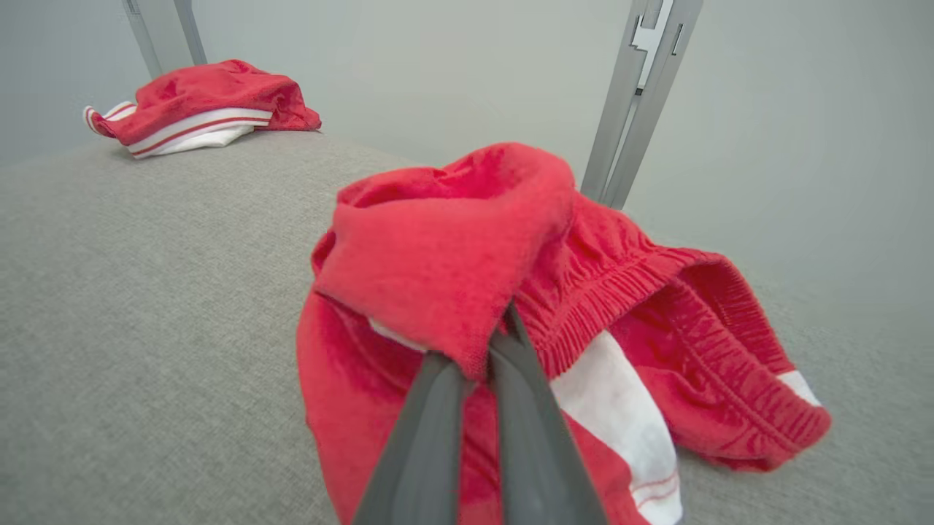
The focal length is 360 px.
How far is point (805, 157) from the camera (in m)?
0.440
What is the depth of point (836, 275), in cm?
48.9
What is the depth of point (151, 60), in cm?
80.3
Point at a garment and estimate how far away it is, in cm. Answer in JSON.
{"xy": [206, 103], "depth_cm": 34.3}
